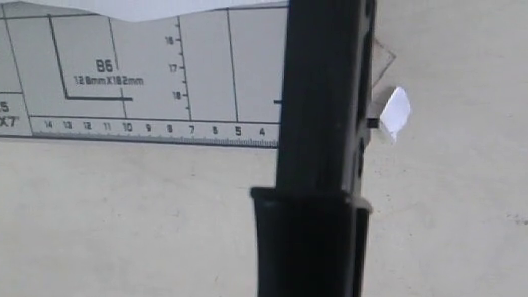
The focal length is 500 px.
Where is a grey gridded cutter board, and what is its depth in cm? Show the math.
Location: (193, 79)
Edge pixels: (136, 24), (136, 140)
Span in the image = 140 - 24 = 116 px
Real span ≈ 4.7 cm
Distance = focal length × real span / span in the image = 500 × 4.7 / 116 = 20.3 cm
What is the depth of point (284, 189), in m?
0.09
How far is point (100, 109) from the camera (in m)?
0.21
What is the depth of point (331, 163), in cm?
8.9
